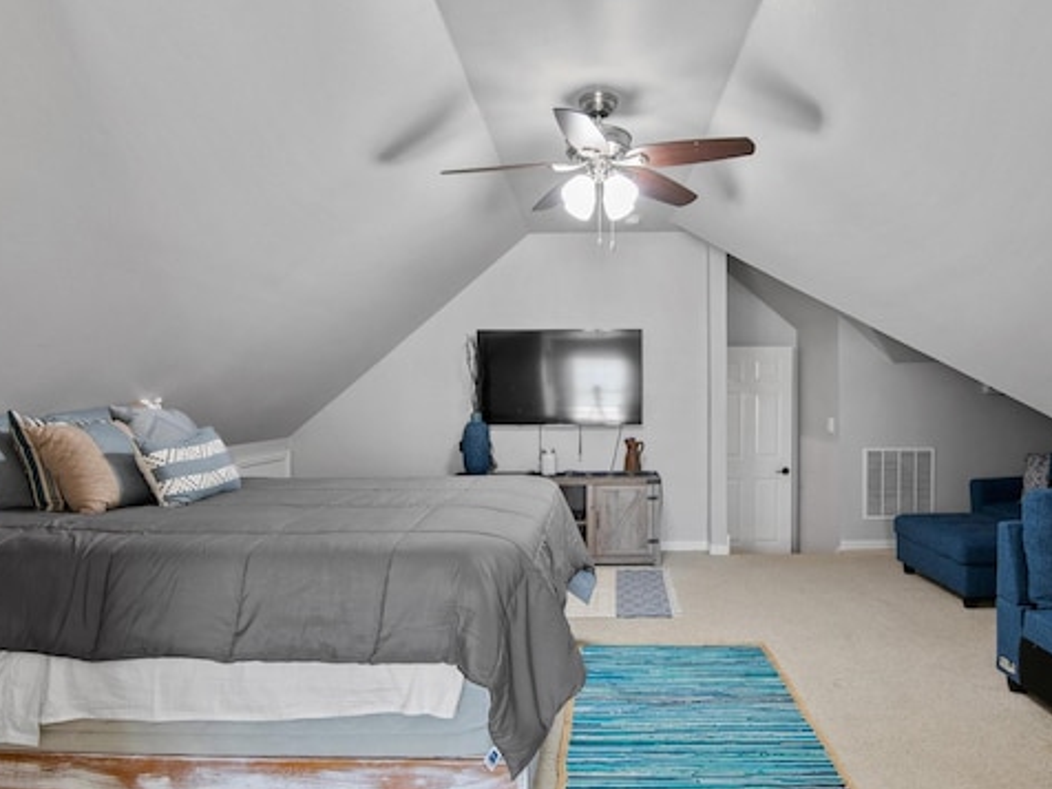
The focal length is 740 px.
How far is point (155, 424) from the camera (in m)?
3.193
